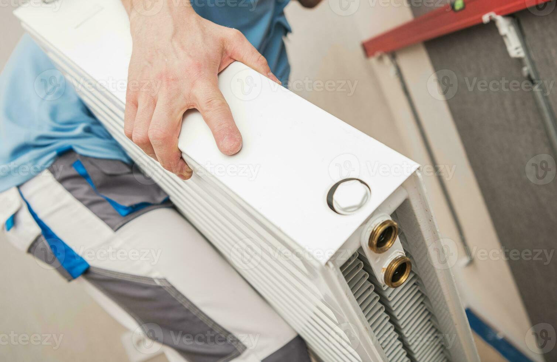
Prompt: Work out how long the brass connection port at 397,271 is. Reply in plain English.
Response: The longest visible dimension of the brass connection port at 397,271 is 1.2 in.

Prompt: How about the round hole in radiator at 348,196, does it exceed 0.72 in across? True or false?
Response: True

